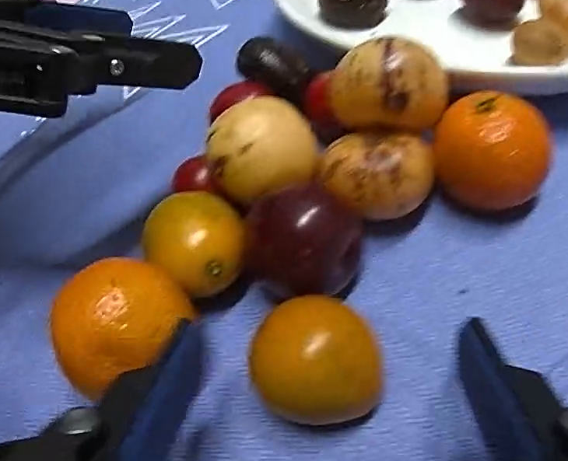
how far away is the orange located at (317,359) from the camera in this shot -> The camera is 11.9 cm from the orange located at (317,359).
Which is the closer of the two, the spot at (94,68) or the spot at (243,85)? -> Looks like the spot at (94,68).
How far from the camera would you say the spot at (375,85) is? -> Depth: 15.4 cm.
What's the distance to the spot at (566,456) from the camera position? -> Its depth is about 6.6 cm.
